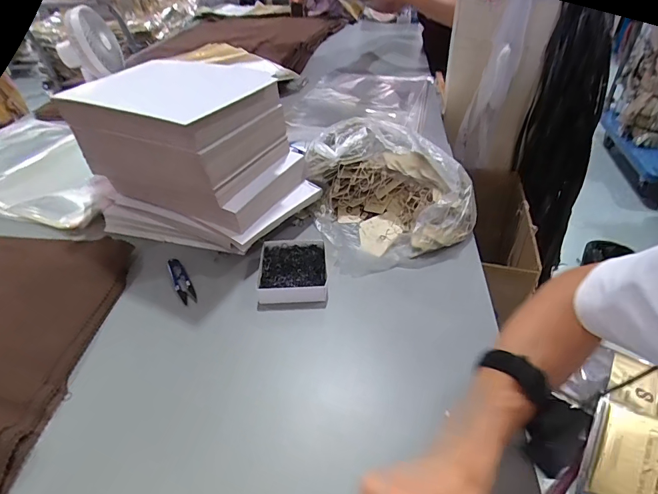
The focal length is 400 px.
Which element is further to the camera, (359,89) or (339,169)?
(359,89)

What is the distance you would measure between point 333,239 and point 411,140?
0.207 meters

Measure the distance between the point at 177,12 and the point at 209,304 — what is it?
6.017ft

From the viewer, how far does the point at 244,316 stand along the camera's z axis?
1.797 ft

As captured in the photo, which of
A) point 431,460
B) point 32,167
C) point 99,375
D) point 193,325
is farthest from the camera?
point 32,167

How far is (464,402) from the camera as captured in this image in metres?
0.352

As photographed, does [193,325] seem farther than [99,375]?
Yes

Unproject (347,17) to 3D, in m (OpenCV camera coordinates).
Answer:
(0.087, -1.073, 1.874)

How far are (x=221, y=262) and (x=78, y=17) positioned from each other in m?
0.684

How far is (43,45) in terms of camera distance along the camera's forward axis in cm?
174.3

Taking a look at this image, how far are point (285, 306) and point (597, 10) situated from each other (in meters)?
1.054

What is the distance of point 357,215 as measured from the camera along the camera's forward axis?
0.713 meters

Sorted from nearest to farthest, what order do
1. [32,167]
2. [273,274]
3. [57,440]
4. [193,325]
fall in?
[57,440] → [193,325] → [273,274] → [32,167]

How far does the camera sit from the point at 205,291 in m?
0.590

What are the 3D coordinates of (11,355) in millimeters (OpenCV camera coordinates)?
(-387, 132, 488)

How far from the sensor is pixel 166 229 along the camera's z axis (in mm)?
672

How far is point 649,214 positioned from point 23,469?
2300 millimetres

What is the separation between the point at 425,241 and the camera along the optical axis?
24.02 inches

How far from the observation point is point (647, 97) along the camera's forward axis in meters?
2.047

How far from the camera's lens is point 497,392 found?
0.343m

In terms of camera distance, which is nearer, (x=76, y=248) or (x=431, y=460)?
(x=431, y=460)

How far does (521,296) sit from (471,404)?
58.6 cm

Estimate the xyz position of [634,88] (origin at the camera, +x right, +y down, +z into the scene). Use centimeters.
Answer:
(167.3, -86.7, 219.5)
